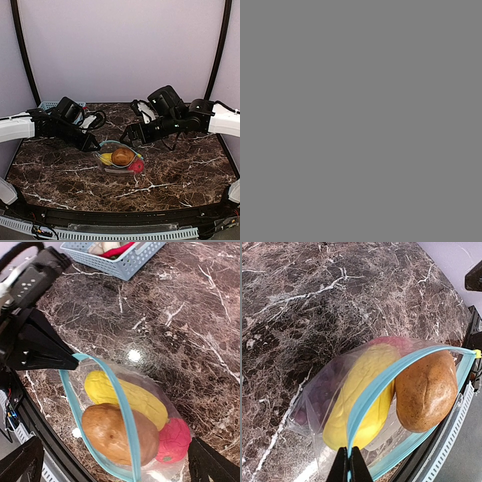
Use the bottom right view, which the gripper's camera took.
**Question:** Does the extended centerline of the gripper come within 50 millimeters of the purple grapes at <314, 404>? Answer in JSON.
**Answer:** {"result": false}

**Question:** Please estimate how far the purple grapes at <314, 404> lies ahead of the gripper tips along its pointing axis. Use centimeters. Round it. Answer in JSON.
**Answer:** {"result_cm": 13}

